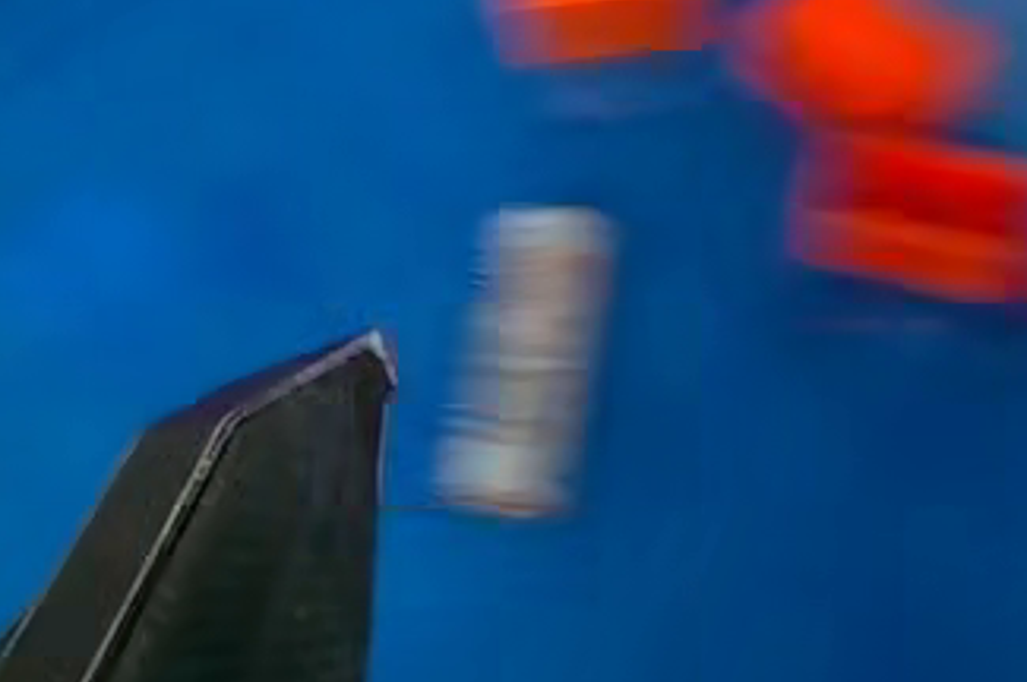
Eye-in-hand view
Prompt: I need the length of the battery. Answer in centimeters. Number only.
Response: 4.8

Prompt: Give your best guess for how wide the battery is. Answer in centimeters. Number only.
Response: 2.0

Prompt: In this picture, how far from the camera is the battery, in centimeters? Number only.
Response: 18.2

